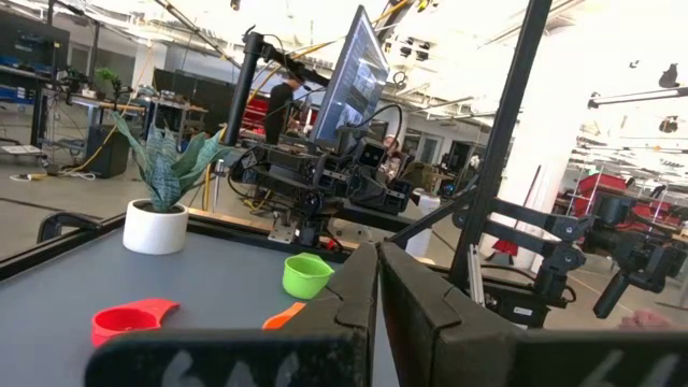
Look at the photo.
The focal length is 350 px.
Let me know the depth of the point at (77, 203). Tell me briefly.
I'd estimate 3.00 m.
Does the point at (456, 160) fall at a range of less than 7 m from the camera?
Yes.
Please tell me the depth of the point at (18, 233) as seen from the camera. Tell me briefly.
Looks like 2.28 m.
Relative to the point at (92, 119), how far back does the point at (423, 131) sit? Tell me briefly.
Roughly 1.14 m farther from the camera.
